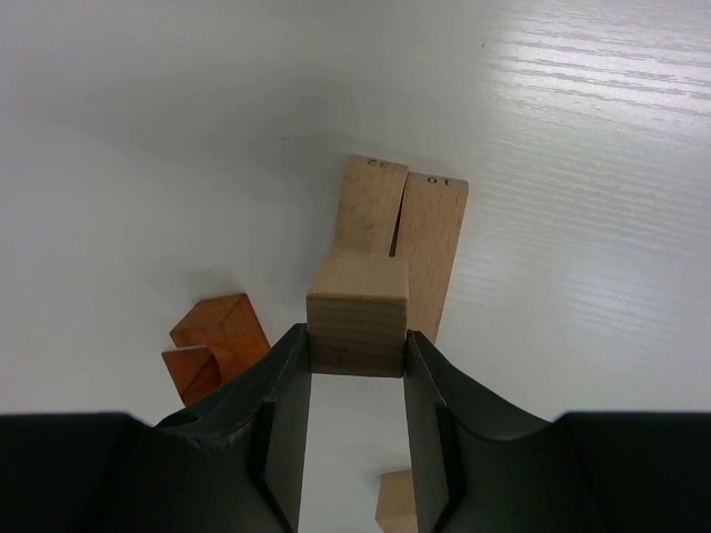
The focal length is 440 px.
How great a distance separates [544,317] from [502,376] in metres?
0.04

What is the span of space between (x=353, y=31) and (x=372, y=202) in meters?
0.06

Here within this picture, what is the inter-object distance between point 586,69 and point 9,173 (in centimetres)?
26.4

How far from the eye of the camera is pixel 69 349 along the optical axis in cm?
27.0

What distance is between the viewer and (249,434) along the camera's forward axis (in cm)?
6.5

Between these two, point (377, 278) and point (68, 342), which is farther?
point (68, 342)

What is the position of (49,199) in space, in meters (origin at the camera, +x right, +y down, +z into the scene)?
(-0.159, -0.037, 0.219)

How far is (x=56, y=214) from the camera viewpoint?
223mm

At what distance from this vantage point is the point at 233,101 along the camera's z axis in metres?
0.18

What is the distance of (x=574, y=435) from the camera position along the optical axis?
0.04 m

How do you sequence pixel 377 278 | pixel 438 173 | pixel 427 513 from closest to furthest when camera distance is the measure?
1. pixel 427 513
2. pixel 377 278
3. pixel 438 173

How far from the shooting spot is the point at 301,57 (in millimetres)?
166

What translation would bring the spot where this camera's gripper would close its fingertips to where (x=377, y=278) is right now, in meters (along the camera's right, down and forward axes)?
(0.007, -0.020, -0.009)

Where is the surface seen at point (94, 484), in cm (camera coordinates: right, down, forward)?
(-2.1, 1.7, 3.4)

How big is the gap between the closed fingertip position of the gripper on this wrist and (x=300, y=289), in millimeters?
75

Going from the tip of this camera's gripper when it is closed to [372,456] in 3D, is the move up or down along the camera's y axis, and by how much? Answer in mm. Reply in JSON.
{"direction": "down", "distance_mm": 91}

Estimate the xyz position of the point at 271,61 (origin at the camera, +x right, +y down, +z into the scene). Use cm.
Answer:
(-3.6, -8.2, 16.9)

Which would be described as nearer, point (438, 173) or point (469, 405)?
point (469, 405)

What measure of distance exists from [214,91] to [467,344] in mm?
161

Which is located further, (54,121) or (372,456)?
(372,456)

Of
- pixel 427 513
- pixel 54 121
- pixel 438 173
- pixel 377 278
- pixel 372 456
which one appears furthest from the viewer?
pixel 372 456

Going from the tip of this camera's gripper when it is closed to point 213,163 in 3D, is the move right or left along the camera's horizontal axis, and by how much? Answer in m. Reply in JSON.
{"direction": "left", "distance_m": 0.064}

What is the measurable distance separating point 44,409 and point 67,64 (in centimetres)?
24.1

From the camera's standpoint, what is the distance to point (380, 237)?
18.1 centimetres

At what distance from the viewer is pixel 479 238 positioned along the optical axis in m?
0.19

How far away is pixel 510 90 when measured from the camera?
158mm

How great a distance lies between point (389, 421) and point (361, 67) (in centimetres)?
18.4
